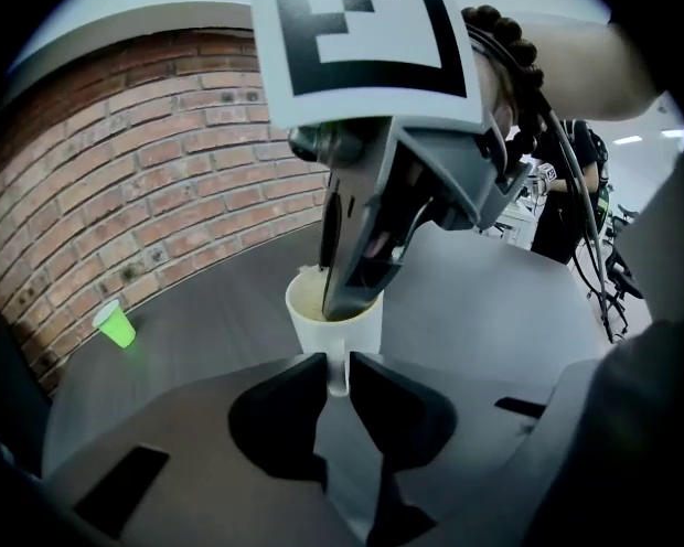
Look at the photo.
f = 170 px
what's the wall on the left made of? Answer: It's a red-brown brick wall with pale mortar lines.
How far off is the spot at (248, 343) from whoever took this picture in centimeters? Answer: 20.3 centimeters.
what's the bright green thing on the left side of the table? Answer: A green cup
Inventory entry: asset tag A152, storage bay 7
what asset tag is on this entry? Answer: A152
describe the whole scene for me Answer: A white cup sits on a dark grey table between the black fingers of a gripper, and a second grey gripper-like device with a black and white marker on top reaches into it. A green cup stands off to the left near a brick wall. On the right there's an arm with a dark beaded bracelet, and a person in dark clothes is in the bright room behind.
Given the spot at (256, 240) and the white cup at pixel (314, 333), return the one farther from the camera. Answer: The spot at (256, 240).
